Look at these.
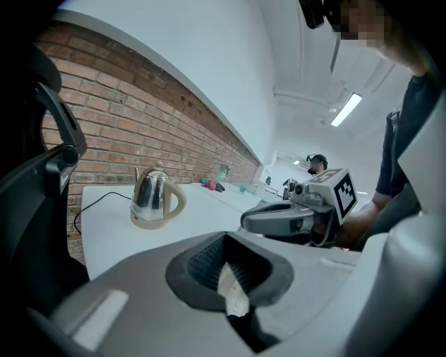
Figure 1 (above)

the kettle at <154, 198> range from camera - 0.31 m
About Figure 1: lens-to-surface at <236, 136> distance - 1.44 m
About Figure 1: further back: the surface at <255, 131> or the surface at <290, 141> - The surface at <290, 141>
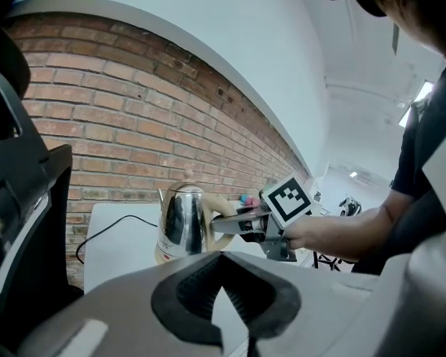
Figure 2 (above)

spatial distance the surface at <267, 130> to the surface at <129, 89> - 0.95 m
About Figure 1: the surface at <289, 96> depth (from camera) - 1.70 m
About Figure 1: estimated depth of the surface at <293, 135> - 2.98 m
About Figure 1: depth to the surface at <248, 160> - 2.30 m
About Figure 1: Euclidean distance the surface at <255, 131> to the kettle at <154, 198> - 1.71 m
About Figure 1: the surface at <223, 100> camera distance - 0.75 m
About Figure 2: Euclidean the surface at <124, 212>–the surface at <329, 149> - 4.20 m
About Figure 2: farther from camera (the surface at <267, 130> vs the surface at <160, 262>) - The surface at <267, 130>
